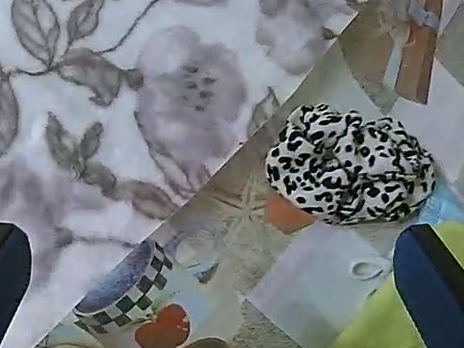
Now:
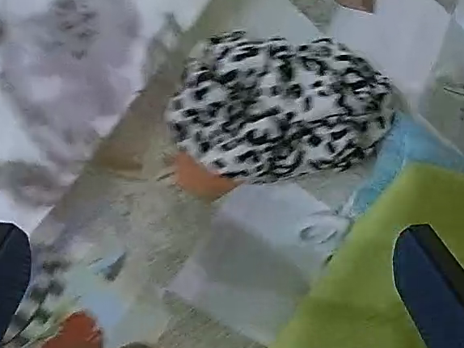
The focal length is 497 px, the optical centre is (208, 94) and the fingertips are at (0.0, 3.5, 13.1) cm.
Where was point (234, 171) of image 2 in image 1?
[311, 207]
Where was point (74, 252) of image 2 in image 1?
[178, 255]
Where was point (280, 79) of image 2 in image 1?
[353, 141]
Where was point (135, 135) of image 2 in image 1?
[237, 175]
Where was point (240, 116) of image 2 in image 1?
[320, 167]
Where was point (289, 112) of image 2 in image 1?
[357, 166]
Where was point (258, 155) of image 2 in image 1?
[330, 196]
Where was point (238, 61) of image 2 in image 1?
[323, 125]
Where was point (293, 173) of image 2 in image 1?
[355, 216]
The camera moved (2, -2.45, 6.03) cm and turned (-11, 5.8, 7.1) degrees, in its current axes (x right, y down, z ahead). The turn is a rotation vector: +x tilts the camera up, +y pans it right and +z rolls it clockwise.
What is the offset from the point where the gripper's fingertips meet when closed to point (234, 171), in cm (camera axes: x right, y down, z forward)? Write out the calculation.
Same point in image 1: (311, 207)
Lens distortion: small
Corrected for the turn = (311, 207) rotated by (11, -5.8, -7.1) degrees = (265, 99)
Parallax in y = 99 - 171 = -72 px
Pixels from centre = 99 - 94 = 5 px
Depth = (focal length * move down - pixels from centre * move ahead) / parallax = (497 * (-2.45) - 5 * 6.03) / (-72) = (-1217.65 - 30.15) / (-72) = -1247.8 / (-72) = 17.3 cm
Right of the camera = (x - centre x) * depth / focal length = (234 - 208) * 17.3 / 497 = 0.9 cm
Down from the camera = (y - centre y) * depth / focal length = (171 - 94) * 17.3 / 497 = 2.7 cm
Offset = (right, down, depth) - fingertips = (0.9, 2.7, 17.3) - (0.0, 3.5, 13.1) = (0.9, -0.8, 4.2) cm
If I closed now, would that point be between the fingertips? no
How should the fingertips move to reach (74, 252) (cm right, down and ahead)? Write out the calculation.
Same point in image 1: (178, 255)
Lens distortion: noticeable, but triangulation still works here
Corrected for the turn = (178, 255) rotated by (11, -5.8, -7.1) degrees = (143, 161)
Parallax in y = 161 - 252 = -91 px
Pixels from centre = 161 - 94 = 67 px
Depth = (focal length * move down - pixels from centre * move ahead) / parallax = (497 * (-2.45) - 67 * 6.03) / (-91) = (-1217.65 - 404.01) / (-91) = -1621.66 / (-91) = 17.8 cm
Right of the camera ~ -5.1 cm
Down from the camera ~ 6.0 cm
Offset = (right, down, depth) - fingertips = (-5.1, 6.0, 17.8) - (0.0, 3.5, 13.1) = (-5.1, 2.5, 4.7) cm
If I closed now, would that point be between the fingertips? no
